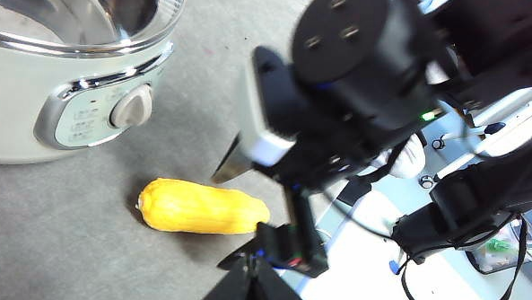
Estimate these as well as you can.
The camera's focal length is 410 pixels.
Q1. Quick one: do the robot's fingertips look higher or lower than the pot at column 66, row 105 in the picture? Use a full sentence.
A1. The robot's fingertips are lower in the picture.

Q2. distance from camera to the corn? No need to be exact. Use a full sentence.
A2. The photo places the corn at a depth of 35 centimetres.

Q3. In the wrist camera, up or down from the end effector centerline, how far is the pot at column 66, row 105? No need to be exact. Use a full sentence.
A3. In the wrist view, the vertical jog that puts the tool tip in line with the pot is 3 centimetres up.

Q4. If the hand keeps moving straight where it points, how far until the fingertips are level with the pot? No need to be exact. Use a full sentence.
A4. The axial distance from the jaws to the pot is 14 centimetres.

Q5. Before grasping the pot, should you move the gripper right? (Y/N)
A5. N

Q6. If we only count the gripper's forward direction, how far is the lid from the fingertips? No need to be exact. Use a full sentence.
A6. Along where the gripper points, the separation between its tips and the lid is 30 centimetres.

